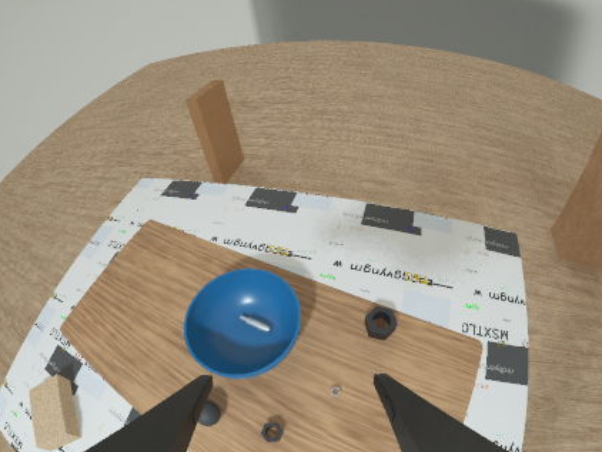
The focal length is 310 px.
Lateral offset, tool tip to the nut located at <266, 429>?
1. right: 1.0 in
2. left: 1.0 in
2. left: 1.0 in

fingertips to the plug, forward component along the tool axis only?
1. 4.2 in
2. 8.0 in
3. 29.6 in
4. 15.4 in
2. 8.0 in

For alignment with point <63, 432>, would you move the gripper left or right?
1. right
2. left
2. left

Which one is the hand closer to, the box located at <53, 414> or the bowl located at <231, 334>?
1. the bowl
2. the box
1. the bowl

How big is the sideways gap from the hand to the ball, and which way?
1. left: 3.2 in
2. right: 3.2 in
1. left: 3.2 in

Do we move right or left to line up with the plug?
1. right
2. left
2. left

In the gripper's frame of reference, is the ball up or down from the jaws' axis, and how much?
1. up: 4.7 in
2. down: 4.7 in
2. down: 4.7 in

